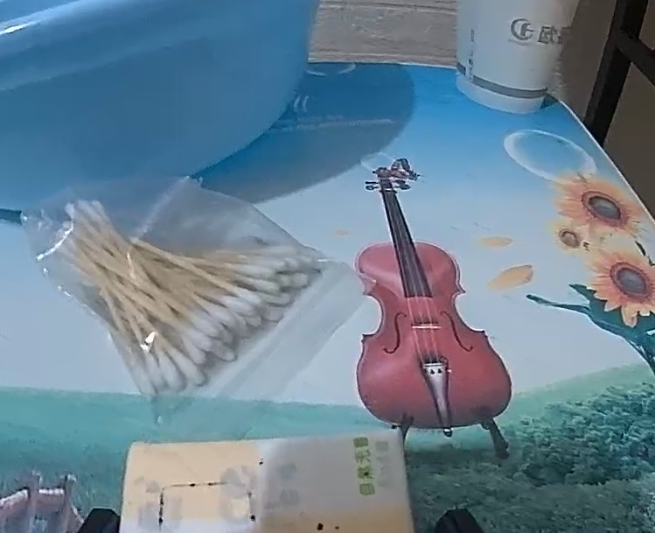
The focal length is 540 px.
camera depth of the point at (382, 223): 20.4 centimetres
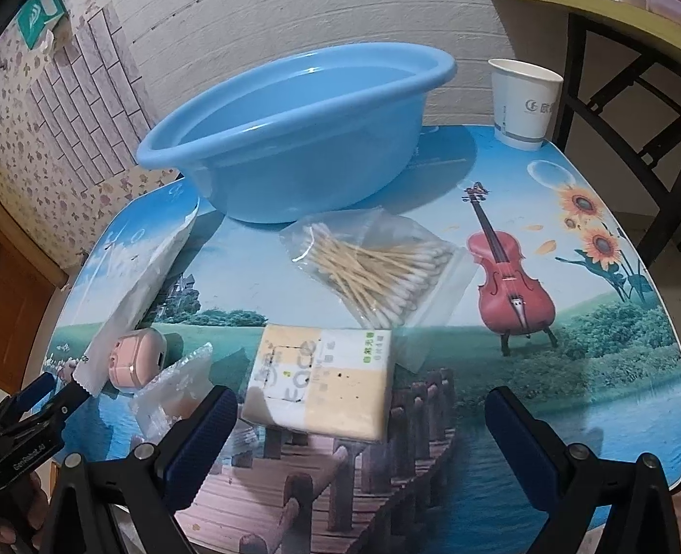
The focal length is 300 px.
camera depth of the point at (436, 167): 23.6 centimetres
